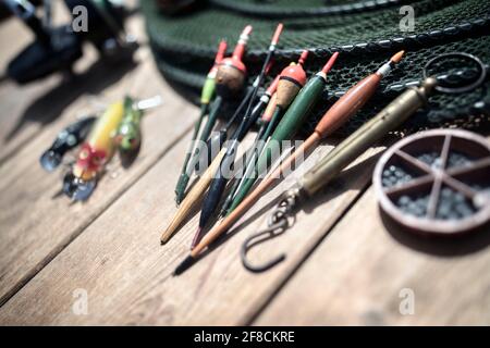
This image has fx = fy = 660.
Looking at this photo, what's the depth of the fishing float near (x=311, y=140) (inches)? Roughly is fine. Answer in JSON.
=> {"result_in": 15}
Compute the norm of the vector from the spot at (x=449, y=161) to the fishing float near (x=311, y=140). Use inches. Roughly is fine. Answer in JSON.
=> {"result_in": 3}
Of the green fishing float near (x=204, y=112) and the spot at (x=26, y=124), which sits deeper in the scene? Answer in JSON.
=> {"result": "spot at (x=26, y=124)"}
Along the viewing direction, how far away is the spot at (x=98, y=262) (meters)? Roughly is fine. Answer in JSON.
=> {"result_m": 0.40}
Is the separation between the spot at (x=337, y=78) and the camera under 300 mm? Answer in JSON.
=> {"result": false}
